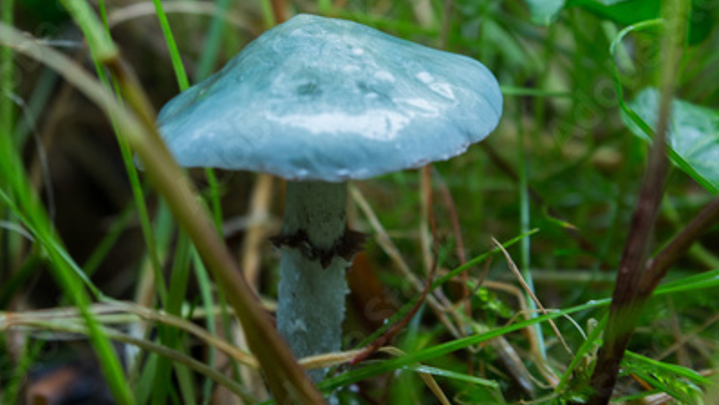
Operator: Let me check the distance from the mushroom at [327, 141] to the mushroom stem at [313, 268]. Give it in m.
Robot: 0.037
Operator: The mushroom stem at [313, 268] less wide than 0.025 m?
Robot: Yes.
Operator: Please identify which of the mushroom stem at [313, 268] and the mushroom at [327, 141] is nearest the camera.
Robot: mushroom
